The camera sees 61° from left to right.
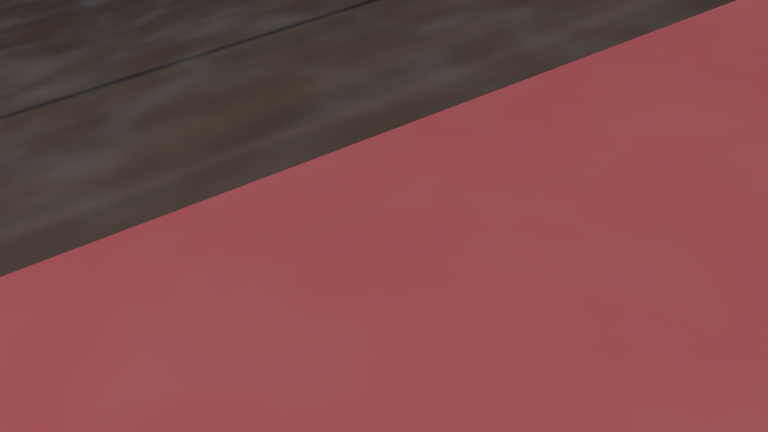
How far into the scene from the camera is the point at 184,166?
0.254 meters

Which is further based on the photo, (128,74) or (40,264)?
(128,74)

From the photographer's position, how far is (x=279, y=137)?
26.0 centimetres

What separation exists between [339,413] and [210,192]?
137 mm

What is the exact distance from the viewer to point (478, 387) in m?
0.116

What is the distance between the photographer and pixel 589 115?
0.609 ft

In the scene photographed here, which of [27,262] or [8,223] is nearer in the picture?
[27,262]

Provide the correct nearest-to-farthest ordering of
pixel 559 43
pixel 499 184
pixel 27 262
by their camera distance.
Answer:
pixel 499 184 → pixel 27 262 → pixel 559 43

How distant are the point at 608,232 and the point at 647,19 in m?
0.191

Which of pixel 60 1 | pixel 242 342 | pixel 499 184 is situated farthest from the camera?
pixel 60 1

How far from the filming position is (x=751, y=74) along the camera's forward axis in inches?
7.47

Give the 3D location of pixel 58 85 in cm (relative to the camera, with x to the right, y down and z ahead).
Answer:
(-17.5, -7.0, 35.1)

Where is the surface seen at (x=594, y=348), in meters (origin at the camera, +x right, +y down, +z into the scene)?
(0.038, 0.024, 0.119)

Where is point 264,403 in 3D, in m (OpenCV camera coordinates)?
(-0.022, 0.035, 0.121)

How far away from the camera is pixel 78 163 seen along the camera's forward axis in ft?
0.888

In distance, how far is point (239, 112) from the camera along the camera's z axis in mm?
286

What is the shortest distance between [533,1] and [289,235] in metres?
0.233

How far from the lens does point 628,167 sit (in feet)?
0.532

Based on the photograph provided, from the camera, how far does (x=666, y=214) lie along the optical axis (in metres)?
0.145

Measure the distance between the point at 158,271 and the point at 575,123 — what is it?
0.389ft

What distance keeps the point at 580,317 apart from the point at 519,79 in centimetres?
16.2

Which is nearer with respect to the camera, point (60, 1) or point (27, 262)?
point (27, 262)
